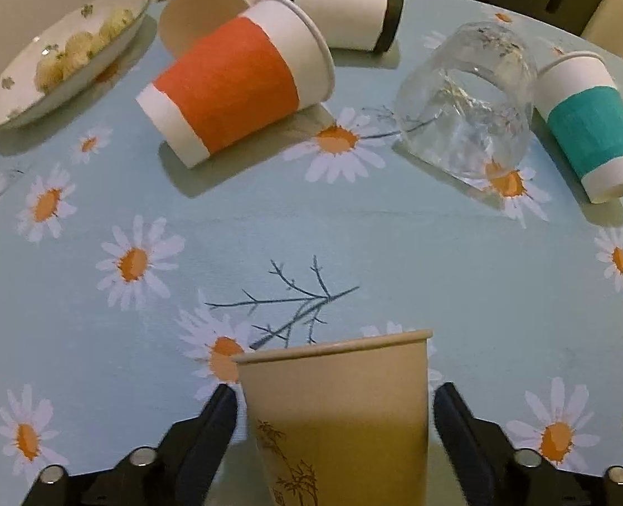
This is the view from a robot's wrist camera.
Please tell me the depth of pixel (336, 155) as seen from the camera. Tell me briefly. Pixel (336, 155) has a depth from the camera of 8 inches.
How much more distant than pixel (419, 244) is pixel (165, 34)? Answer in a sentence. The camera's distance to pixel (165, 34) is greater than its distance to pixel (419, 244) by 1 inch.
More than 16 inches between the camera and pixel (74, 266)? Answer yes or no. No.
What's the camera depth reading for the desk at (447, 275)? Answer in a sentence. From the viewpoint of this photo, the desk at (447, 275) is 6 inches away.
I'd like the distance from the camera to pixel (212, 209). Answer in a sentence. From the look of it, pixel (212, 209) is 7 inches from the camera.
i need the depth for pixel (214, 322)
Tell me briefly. Pixel (214, 322) appears at a camera distance of 6 inches.
